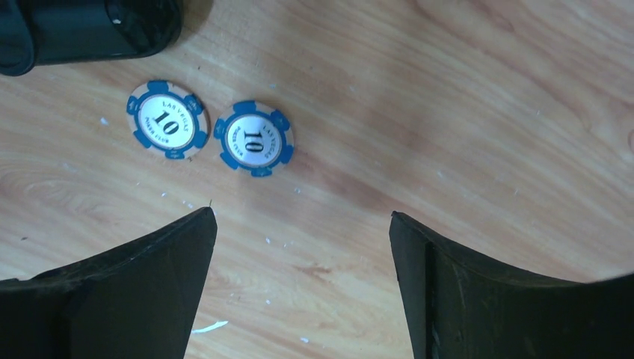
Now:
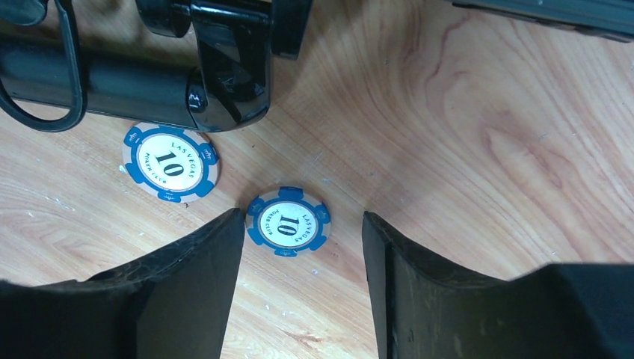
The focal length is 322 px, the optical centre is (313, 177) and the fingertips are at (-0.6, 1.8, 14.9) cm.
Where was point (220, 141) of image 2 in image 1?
[171, 72]
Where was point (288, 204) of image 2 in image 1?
[246, 118]
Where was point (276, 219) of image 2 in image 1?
[241, 137]
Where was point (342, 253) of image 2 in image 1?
[317, 164]
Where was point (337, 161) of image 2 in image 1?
[276, 63]
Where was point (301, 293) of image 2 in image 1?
[294, 218]
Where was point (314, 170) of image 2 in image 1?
[258, 78]
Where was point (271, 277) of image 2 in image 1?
[260, 206]
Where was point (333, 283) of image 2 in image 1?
[320, 200]
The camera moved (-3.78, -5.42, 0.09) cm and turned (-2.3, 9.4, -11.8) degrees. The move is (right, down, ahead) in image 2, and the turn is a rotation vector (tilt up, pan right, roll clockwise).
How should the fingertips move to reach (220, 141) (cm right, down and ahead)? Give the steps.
Match in image 1: (171, 72)
Lens distortion: small
With the camera's turn undone = (171, 72) rotated by (2.3, -9.4, 11.8) degrees = (129, 12)
Disparity in y = 12 - 141 = -129 px
Pixels from centre = 12 - 177 = -165 px
Depth = (focal length × move down - pixels from centre × move ahead) / disparity = (322 × (-5.42) - (-165) × 0.09) / (-129) = (-1745.24 - (-14.85)) / (-129) = -1730.39 / (-129) = 13.4 cm
Right of the camera = (x - centre x) × depth / focal length = (220 - 313) × 13.4 / 322 = -3.9 cm
Down from the camera = (y - centre y) × depth / focal length = (141 - 177) × 13.4 / 322 = -1.5 cm
Offset = (right, down, depth) - fingertips = (-3.9, -1.5, 13.4) - (-0.6, 1.8, 14.9) = (-3.3, -3.3, -1.5) cm
Would the fingertips close on that exact spot? no
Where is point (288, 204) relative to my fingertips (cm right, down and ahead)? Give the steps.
Match in image 1: (246, 118)
Lens distortion: small
With the camera's turn undone = (246, 118) rotated by (2.3, -9.4, 11.8) degrees = (204, 83)
Disparity in y = 83 - 204 = -121 px
Pixels from centre = 83 - 177 = -94 px
Depth = (focal length × move down - pixels from centre × move ahead) / disparity = (322 × (-5.42) - (-94) × 0.09) / (-121) = (-1745.24 - (-8.46)) / (-121) = -1736.78 / (-121) = 14.4 cm
Right of the camera = (x - centre x) × depth / focal length = (288 - 313) × 14.4 / 322 = -1.1 cm
Down from the camera = (y - centre y) × depth / focal length = (204 - 177) × 14.4 / 322 = 1.2 cm
Offset = (right, down, depth) - fingertips = (-1.1, 1.2, 14.4) - (-0.6, 1.8, 14.9) = (-0.5, -0.6, -0.5) cm
Would the fingertips close on that exact spot? yes
